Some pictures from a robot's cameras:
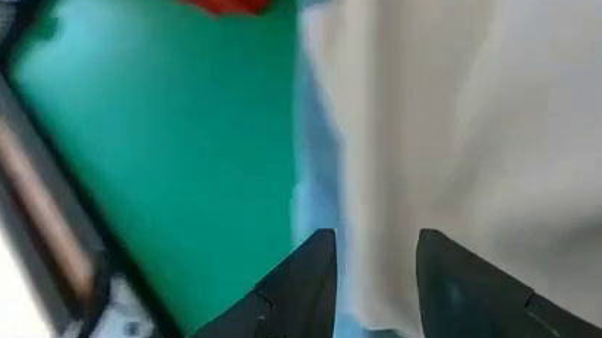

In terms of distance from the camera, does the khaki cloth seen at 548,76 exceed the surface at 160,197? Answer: No.
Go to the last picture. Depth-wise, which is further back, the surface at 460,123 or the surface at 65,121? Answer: The surface at 65,121.
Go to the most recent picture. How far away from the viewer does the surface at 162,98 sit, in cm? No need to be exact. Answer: Roughly 35 cm.
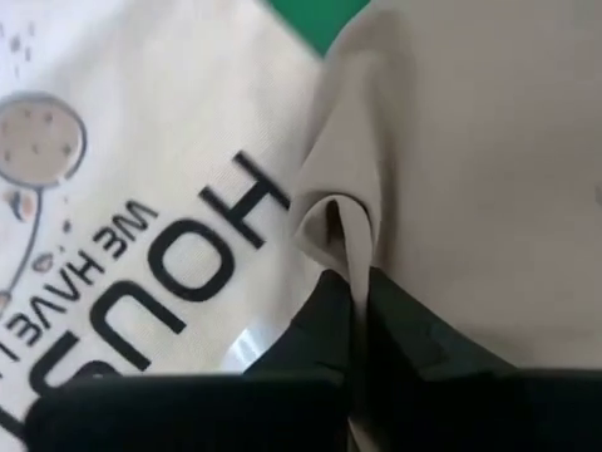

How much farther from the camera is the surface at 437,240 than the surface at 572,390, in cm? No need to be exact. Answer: Roughly 12 cm.
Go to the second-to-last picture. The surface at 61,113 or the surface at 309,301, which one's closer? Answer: The surface at 309,301.
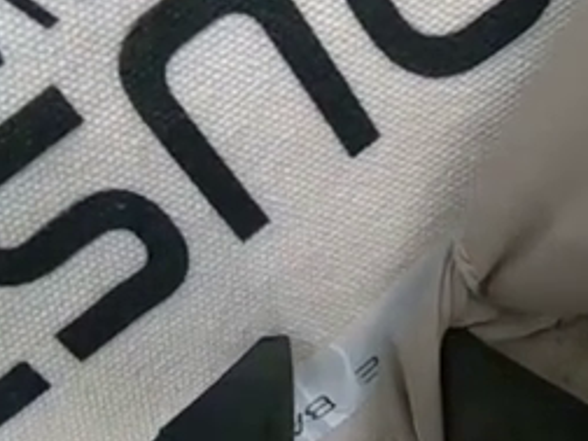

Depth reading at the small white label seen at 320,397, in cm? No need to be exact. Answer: Roughly 11 cm.
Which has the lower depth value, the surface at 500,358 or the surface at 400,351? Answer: The surface at 500,358.
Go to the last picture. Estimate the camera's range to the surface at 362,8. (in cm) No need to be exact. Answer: Roughly 10 cm.
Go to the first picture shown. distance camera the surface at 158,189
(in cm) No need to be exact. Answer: Roughly 34 cm.
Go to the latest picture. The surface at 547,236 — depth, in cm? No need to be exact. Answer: Roughly 10 cm.
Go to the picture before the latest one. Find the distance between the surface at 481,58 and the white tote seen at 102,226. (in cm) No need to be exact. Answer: Roughly 16 cm.
